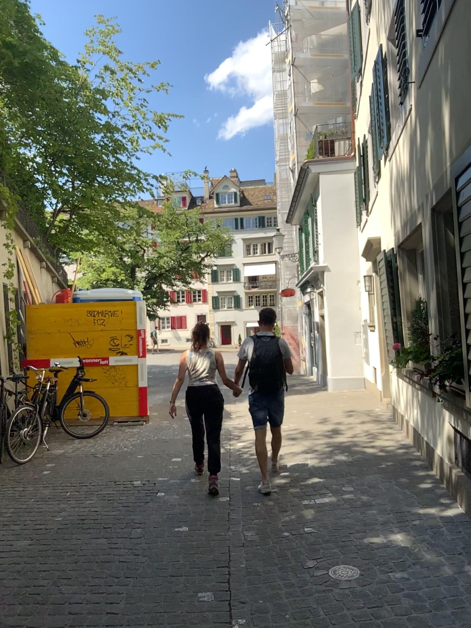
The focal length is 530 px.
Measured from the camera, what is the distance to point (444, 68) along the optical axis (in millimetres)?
3781

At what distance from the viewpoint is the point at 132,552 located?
361 cm

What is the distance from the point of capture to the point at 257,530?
12.9ft

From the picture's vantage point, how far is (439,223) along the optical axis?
4277 mm

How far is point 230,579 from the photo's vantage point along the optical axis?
319 centimetres

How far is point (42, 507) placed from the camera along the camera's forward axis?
459 cm

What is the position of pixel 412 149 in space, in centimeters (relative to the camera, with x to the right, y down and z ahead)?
(163, -151, 490)

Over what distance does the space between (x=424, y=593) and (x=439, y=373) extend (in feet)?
5.76

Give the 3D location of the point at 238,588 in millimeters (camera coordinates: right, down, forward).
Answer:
(9, 1614, 3074)

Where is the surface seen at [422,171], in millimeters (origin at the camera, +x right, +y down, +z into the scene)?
(1605, -1216, 4559)

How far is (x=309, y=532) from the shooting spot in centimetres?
381

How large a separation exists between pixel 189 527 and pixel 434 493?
202 cm

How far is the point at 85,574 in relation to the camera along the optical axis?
3.30 metres

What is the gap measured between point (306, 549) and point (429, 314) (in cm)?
240

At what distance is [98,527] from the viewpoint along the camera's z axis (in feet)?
13.4
